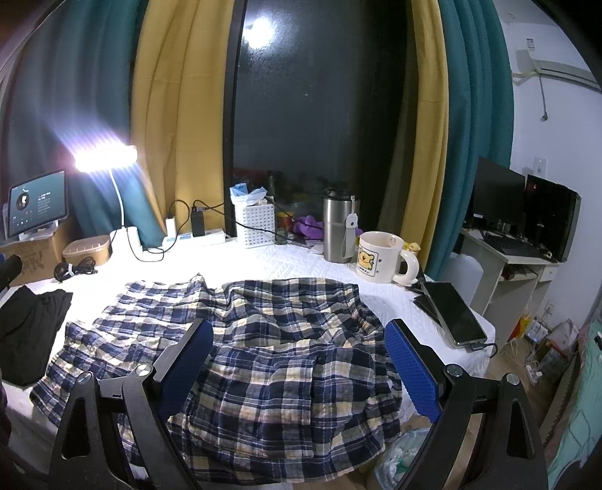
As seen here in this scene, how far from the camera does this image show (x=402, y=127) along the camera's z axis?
26.30 inches

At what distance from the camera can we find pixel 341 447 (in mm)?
156

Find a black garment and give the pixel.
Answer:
(26,328)

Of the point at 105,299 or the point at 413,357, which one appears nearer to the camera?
the point at 413,357

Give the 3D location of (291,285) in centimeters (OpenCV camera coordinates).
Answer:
(-1.3, 4.8, 41.0)

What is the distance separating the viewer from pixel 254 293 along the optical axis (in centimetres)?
37.9

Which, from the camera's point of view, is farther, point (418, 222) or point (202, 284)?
point (418, 222)

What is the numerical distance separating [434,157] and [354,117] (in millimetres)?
305

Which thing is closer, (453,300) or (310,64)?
(453,300)

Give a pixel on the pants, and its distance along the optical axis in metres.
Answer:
[263, 358], 0.239 metres

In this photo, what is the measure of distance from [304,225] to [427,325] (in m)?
0.410

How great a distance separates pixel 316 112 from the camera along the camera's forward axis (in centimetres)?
65.0

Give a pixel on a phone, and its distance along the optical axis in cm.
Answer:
(455, 313), 32.5 cm

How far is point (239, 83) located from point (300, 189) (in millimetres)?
405

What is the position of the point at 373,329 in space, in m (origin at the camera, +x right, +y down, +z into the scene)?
(0.103, 0.100, 0.305)

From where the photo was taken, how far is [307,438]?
161 millimetres

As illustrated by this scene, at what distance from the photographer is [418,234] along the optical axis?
0.715 metres

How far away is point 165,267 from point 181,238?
0.449 feet

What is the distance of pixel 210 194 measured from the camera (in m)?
0.612

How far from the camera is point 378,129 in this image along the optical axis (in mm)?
728
